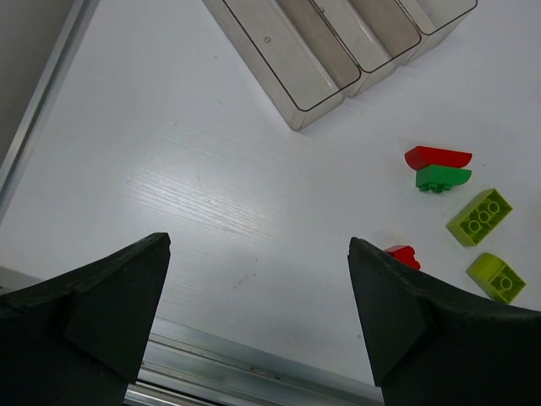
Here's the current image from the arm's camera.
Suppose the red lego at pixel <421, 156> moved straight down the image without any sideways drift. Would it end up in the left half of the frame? no
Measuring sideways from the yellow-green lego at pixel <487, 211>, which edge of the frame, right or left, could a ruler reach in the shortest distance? right
